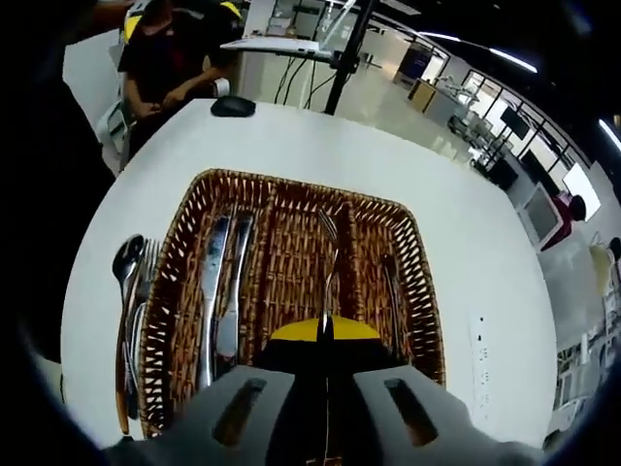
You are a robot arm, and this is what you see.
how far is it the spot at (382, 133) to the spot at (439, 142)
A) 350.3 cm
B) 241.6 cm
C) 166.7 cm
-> A
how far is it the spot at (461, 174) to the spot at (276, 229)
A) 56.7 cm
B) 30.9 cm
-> A
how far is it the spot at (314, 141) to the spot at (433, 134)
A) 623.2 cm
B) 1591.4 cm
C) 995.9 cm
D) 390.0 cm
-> D
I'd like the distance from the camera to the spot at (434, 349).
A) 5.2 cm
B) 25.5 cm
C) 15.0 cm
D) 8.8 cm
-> C
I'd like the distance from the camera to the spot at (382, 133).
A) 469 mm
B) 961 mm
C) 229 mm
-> A
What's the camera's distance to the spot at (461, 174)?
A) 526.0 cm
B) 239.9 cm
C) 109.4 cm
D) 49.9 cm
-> D
